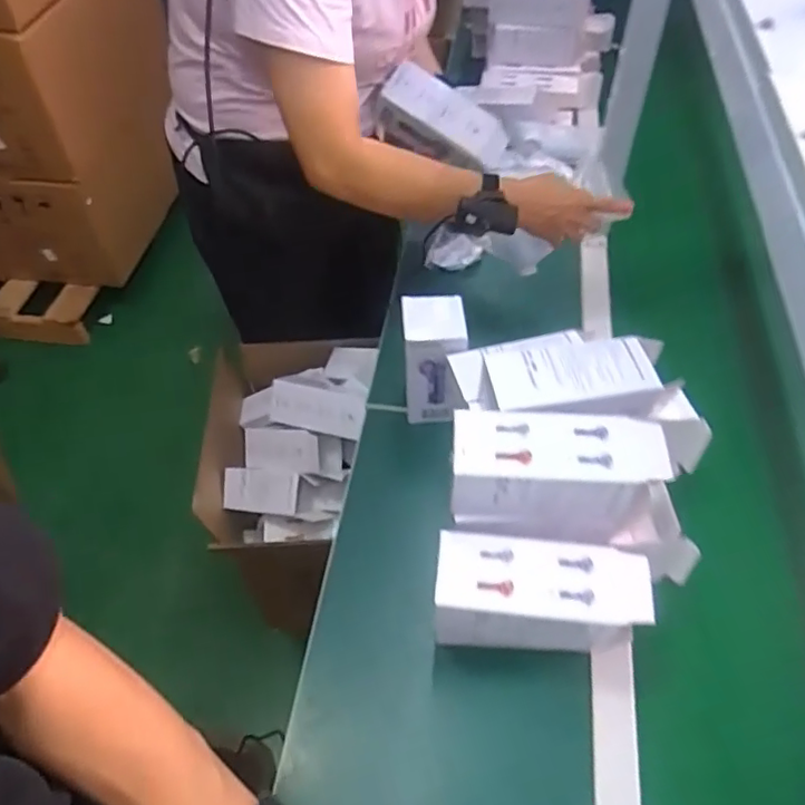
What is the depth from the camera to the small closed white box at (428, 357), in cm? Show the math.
Opposite edges: (433, 296), (440, 422)
Real size parallel to the image plane: about 16.0 cm
Size in pixels = sqrt((440 - 433)^2 + (422 - 296)^2) = 126 px
Focal length: about 640 px
Distance = focal length * real size / size in pixels = 640 * 16.0 / 126 = 81.3 cm
